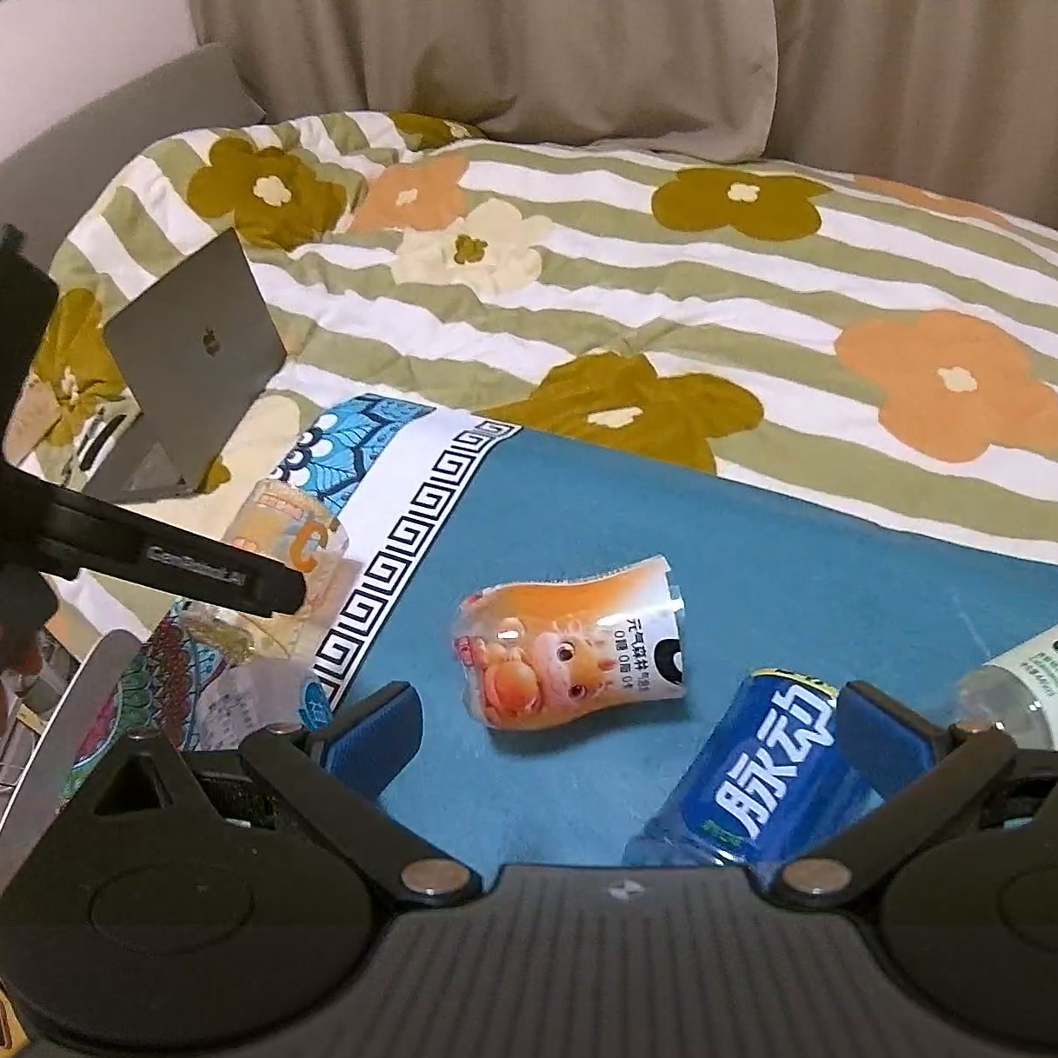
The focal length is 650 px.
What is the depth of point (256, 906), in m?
0.046
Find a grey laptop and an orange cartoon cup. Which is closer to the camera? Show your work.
Grey laptop: at (196, 347), depth ~ 58.7 cm
Orange cartoon cup: at (548, 653), depth ~ 22.6 cm
Depths: 22.6 < 58.7
Answer: orange cartoon cup
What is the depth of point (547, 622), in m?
0.230
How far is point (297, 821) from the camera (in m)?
0.067
